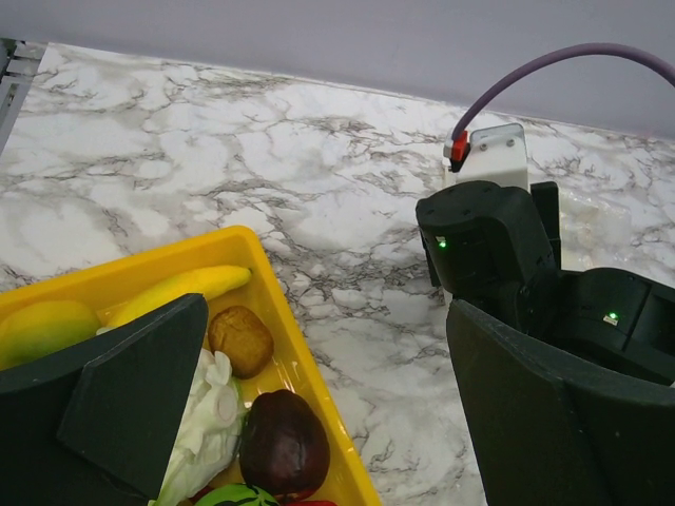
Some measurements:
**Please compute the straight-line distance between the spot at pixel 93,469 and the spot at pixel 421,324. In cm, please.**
41.2

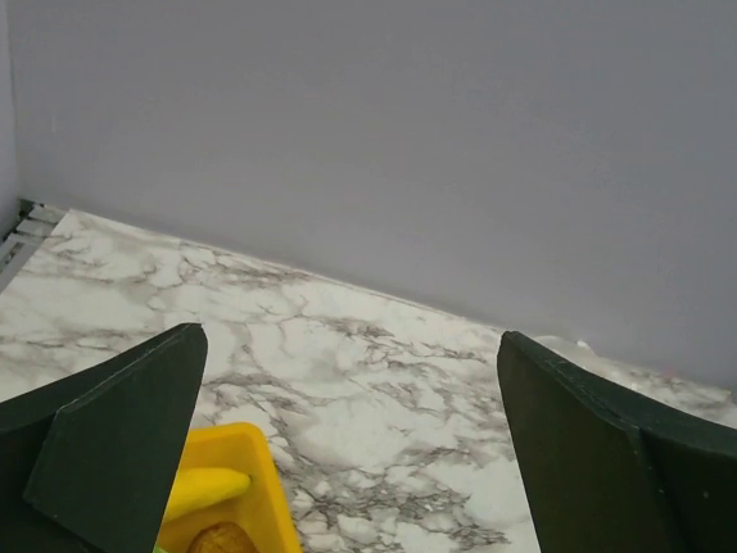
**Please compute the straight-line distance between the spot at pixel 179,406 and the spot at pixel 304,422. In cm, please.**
41.0

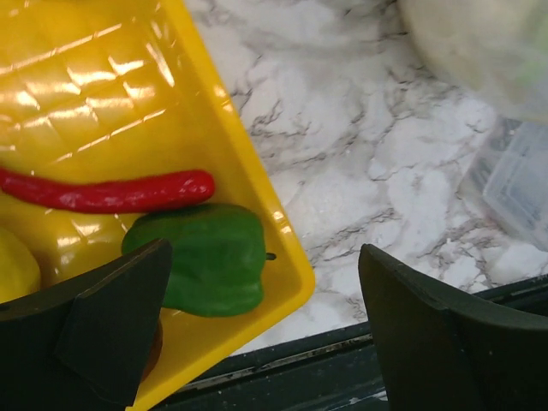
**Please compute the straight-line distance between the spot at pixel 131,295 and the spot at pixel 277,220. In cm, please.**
12.2

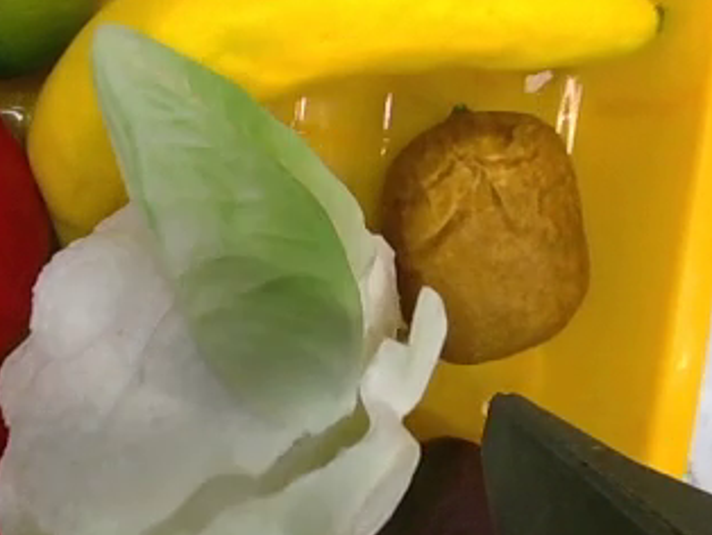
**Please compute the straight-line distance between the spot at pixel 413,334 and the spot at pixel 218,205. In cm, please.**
6.2

